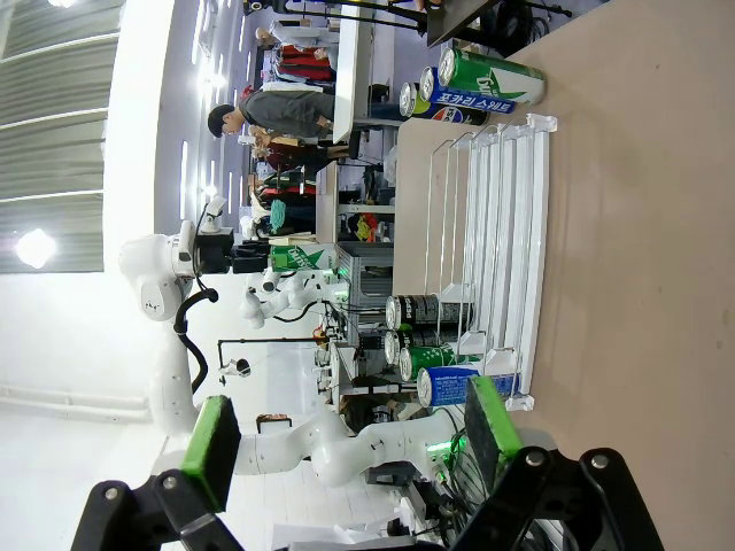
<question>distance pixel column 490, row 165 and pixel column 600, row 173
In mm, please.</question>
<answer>237</answer>
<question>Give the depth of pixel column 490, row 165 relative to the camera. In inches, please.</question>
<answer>23.9</answer>
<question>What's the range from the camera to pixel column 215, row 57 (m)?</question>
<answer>4.787</answer>
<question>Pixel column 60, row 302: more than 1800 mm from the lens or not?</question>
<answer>Yes</answer>
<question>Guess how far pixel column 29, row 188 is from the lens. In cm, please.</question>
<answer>338.9</answer>
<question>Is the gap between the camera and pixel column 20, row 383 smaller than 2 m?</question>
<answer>No</answer>
